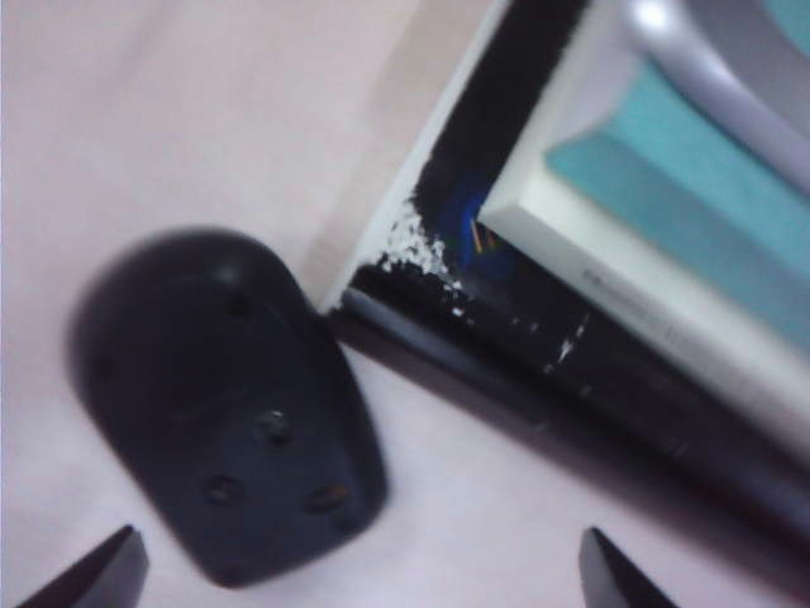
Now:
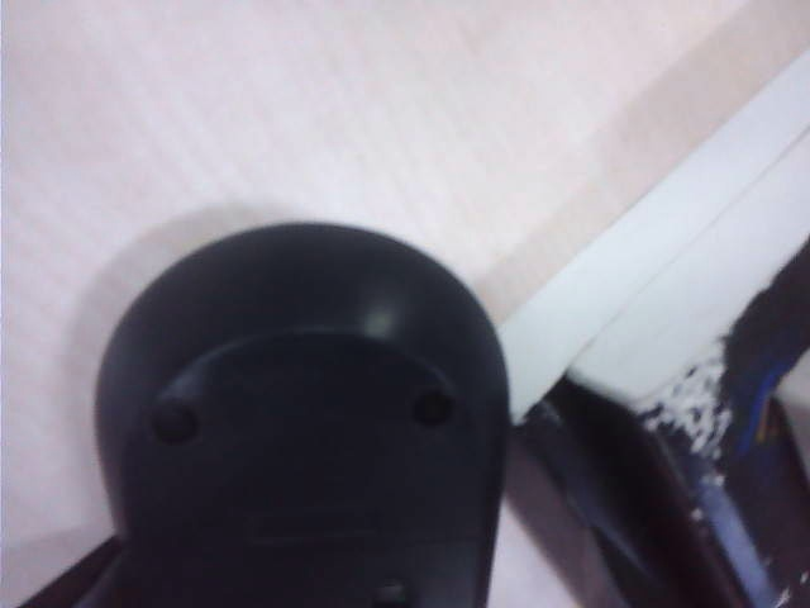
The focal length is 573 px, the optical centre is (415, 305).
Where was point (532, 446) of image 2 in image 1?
[357, 319]
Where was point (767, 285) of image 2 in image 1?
[428, 158]
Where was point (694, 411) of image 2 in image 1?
[410, 248]
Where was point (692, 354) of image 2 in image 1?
[393, 216]
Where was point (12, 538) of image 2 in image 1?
[75, 492]
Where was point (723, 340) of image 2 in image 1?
[410, 201]
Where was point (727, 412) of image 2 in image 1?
[437, 242]
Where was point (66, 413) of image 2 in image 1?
[79, 408]
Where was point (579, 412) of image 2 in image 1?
[371, 285]
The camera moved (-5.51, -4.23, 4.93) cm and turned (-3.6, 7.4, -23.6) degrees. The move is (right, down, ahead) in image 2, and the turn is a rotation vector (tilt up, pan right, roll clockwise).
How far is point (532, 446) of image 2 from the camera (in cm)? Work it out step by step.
Match in image 1: (357, 319)
Lens distortion: small
Without the rotation = (357, 319) rotated by (3.6, -7.4, 23.6) degrees = (289, 244)
Shift in x = 289 − 532 = -243 px
Pixels from centre = 289 − 415 = -126 px
Depth = (focal length × move right − pixels from centre × move ahead) / shift = (573 × (-5.51) − (-126) × 4.93) / (-243) = (-3157.23 − (-621.18)) / (-243) = -2536.05 / (-243) = 10.4 cm
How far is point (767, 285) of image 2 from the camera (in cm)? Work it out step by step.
Match in image 1: (428, 158)
Lens distortion: small
Without the rotation = (428, 158) rotated by (3.6, -7.4, 23.6) degrees = (422, 123)
Shift in x = 422 − 767 = -345 px
Pixels from centre = 422 − 415 = 7 px
Depth = (focal length × move right − pixels from centre × move ahead) / shift = (573 × (-5.51) − 7 × 4.93) / (-345) = (-3157.23 − 34.51) / (-345) = -3191.74 / (-345) = 9.3 cm
